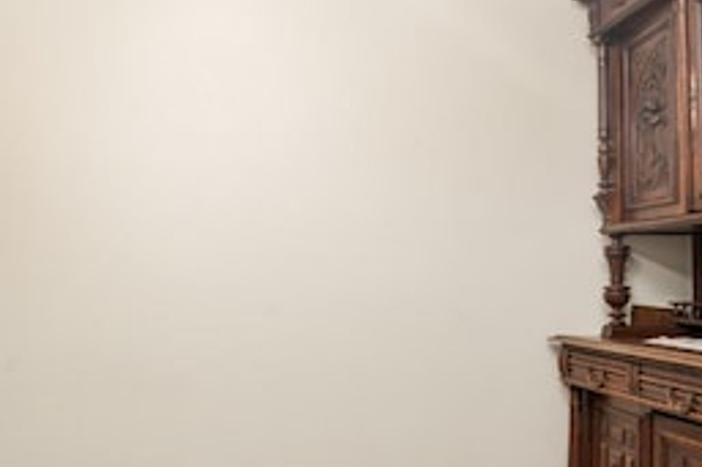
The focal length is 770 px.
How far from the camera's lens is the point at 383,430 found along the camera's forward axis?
3.03 metres

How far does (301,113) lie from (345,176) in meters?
0.30

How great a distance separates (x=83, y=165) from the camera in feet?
9.69

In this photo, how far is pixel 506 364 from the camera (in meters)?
3.12

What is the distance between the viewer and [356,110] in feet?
10.3

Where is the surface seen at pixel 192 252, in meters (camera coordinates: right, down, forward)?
(-0.63, 0.08, 2.98)

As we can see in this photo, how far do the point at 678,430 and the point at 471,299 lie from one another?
3.02 feet

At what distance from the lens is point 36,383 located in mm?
2848

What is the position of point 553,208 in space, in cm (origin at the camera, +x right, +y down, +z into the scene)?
(77, -8, 321)

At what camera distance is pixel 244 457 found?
295cm

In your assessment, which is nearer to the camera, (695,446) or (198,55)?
(695,446)

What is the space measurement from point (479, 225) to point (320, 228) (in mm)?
623

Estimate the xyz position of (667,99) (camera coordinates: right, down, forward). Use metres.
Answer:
(1.02, -0.42, 2.81)

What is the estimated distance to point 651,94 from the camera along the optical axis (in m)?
2.92

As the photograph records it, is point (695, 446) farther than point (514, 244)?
No

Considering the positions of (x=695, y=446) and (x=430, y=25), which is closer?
(x=695, y=446)

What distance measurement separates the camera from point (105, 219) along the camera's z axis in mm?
2943

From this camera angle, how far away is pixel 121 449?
9.45ft

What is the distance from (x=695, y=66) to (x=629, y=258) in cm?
86

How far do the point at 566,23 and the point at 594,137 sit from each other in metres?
0.46

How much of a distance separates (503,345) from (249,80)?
144cm
